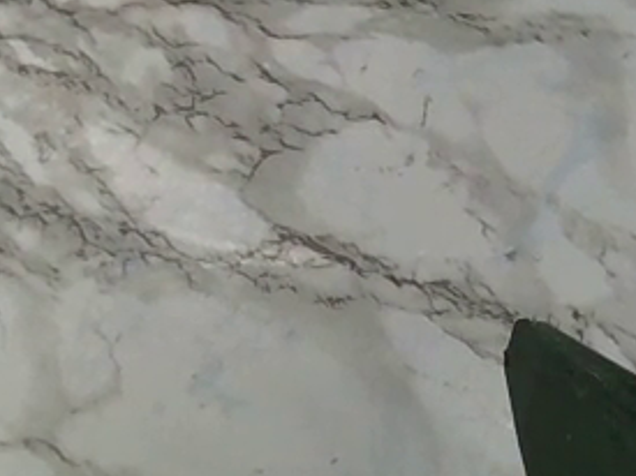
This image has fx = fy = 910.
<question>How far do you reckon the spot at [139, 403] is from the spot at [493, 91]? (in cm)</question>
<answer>15.8</answer>
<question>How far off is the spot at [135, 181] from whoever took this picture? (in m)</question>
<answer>0.313</answer>
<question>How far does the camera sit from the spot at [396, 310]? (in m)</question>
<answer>0.297</answer>
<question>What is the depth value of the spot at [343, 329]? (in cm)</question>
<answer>29.7</answer>
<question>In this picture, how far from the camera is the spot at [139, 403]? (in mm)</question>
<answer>297</answer>
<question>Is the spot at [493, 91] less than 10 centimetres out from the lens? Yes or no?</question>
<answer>No.</answer>
